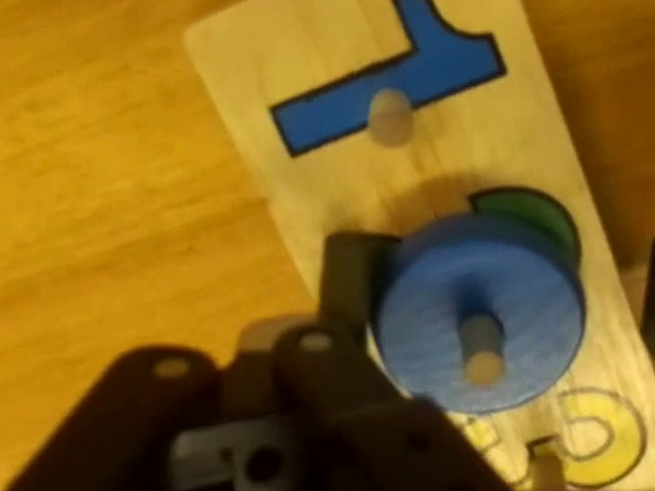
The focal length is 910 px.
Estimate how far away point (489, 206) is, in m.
0.164
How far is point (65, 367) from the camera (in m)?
0.195
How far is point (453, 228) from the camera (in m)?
0.156
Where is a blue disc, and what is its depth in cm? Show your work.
Position in the image: (479, 264)
Opposite edges: (387, 285), (578, 345)
Span in pixels = sqrt((578 - 387)^2 + (345 - 285)^2) = 200 px
Physical span ≈ 3.5 cm
Depth = focal length * physical span / span in pixels = 910 * 3.5 / 200 = 15.9 cm
